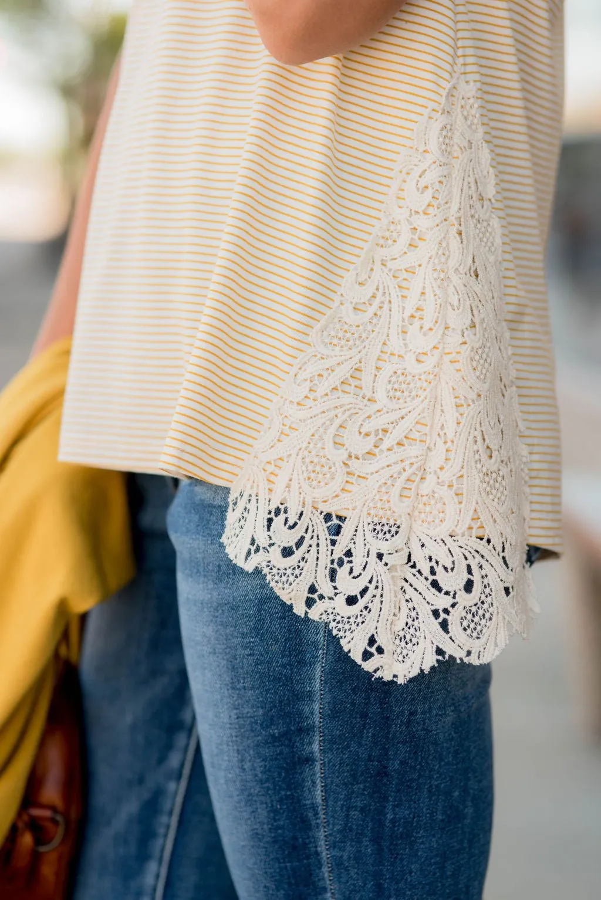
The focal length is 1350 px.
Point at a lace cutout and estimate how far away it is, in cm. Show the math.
Position in the image: (402, 430)
Edge pixels: (375, 673), (456, 79)
Apparent span = sqrt((456 - 375)**2 + (673 - 79)**2) = 599 px
Real span ~ 33.0 cm
Distance from the camera = focal length * real span / apparent span = 1350 * 33.0 / 599 = 74.4 cm
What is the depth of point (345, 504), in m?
0.737
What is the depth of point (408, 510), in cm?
73.6
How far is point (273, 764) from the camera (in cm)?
77.1
